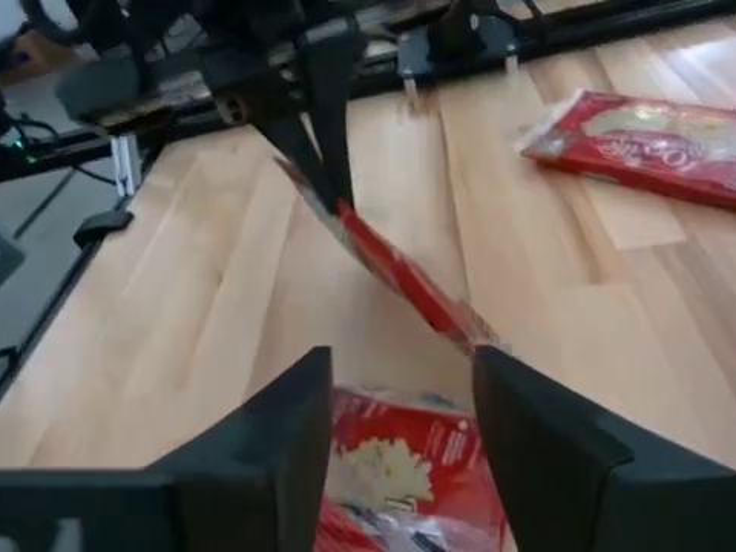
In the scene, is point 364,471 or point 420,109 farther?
point 420,109

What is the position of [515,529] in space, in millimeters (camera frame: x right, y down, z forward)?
(26, 44, 85)

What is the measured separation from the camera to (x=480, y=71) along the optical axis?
0.539 m

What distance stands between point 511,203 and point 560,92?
0.579 ft

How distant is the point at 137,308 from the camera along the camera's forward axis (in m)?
0.387

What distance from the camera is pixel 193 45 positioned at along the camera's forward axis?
0.217m

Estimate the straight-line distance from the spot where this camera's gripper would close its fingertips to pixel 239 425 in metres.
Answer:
0.049

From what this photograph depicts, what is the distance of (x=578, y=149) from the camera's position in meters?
0.374

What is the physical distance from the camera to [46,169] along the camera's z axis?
0.655m

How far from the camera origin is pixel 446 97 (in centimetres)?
52.5

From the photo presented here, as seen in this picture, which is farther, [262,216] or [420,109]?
[420,109]

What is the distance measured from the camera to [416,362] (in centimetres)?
28.7

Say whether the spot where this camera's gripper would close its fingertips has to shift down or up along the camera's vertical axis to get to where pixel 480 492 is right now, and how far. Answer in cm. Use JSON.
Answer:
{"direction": "down", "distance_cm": 7.3}

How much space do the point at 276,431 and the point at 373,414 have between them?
0.645 feet

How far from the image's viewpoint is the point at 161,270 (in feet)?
1.374

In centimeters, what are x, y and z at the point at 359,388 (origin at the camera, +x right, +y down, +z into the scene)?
(-0.5, 6.3, 27.6)

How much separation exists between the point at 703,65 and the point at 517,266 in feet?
0.992

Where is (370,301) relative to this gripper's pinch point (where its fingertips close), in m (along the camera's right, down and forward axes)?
(-0.007, -0.002, 0.222)

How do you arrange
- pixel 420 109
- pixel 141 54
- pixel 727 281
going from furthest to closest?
pixel 420 109 → pixel 727 281 → pixel 141 54

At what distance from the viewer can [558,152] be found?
379 millimetres

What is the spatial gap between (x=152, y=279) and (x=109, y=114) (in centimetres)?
23.5

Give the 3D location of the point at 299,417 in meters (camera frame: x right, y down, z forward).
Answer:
(-0.010, 0.020, 0.071)

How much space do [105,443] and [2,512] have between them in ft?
1.005

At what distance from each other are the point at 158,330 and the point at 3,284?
1.279m

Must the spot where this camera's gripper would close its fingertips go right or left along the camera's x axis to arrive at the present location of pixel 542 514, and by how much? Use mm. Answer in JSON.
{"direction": "right", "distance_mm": 18}

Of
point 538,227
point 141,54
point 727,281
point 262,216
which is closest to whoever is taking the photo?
point 141,54

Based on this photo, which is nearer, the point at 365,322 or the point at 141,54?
the point at 141,54
